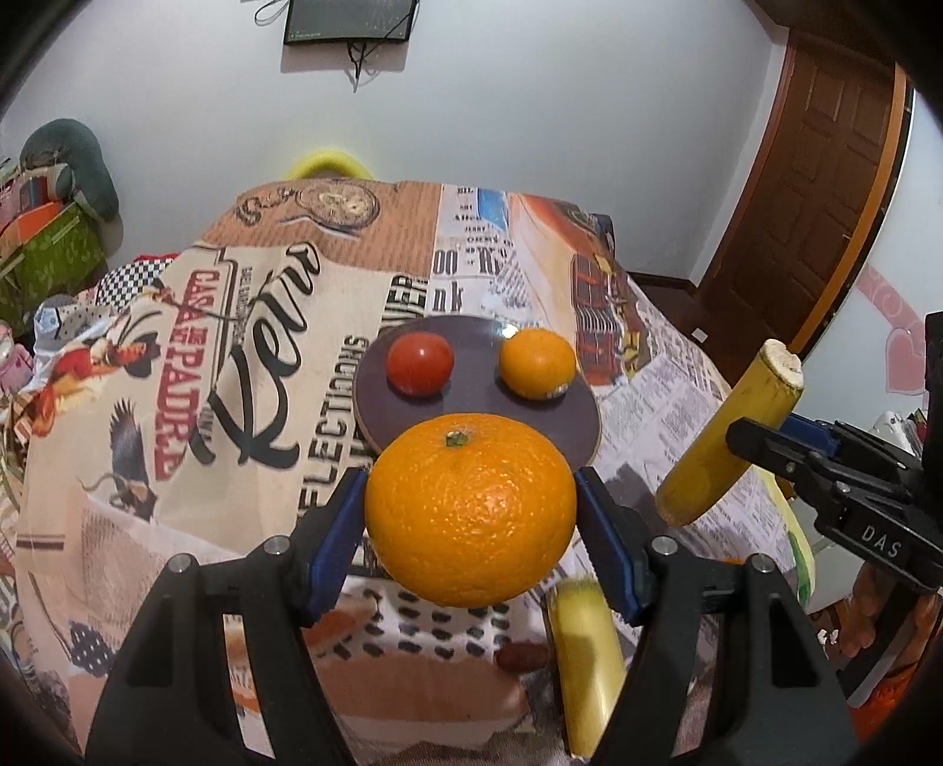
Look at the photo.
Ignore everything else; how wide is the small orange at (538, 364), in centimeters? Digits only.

6.4

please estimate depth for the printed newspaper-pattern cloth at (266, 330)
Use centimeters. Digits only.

27.6

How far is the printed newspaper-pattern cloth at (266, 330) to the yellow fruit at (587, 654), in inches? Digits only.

13.0

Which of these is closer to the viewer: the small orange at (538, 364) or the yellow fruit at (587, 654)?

yellow fruit

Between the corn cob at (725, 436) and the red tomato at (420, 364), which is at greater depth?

red tomato

